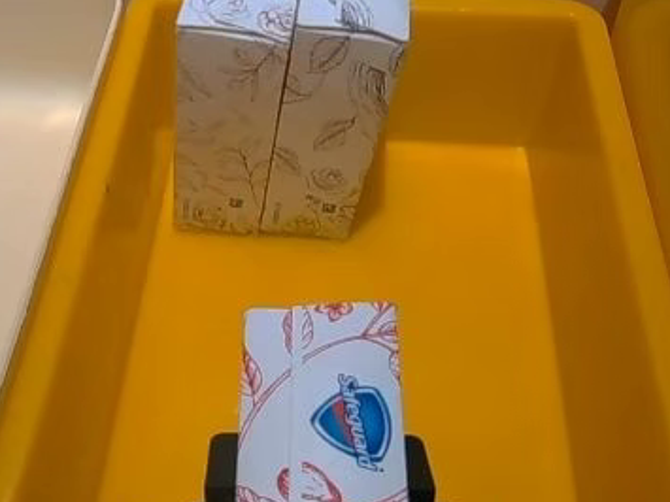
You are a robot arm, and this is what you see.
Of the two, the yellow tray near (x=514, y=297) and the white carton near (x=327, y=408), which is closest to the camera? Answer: The white carton sits closer.
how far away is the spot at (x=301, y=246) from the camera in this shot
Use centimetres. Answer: I'd estimate 30.3 cm.
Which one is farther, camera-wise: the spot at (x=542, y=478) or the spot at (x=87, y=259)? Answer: The spot at (x=542, y=478) is further.
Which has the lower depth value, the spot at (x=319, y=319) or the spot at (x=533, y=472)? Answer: The spot at (x=319, y=319) is closer to the camera.
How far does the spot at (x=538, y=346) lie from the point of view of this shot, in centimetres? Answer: 28.3 cm or so.
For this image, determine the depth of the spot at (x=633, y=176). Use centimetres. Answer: It's roughly 24.4 cm from the lens.
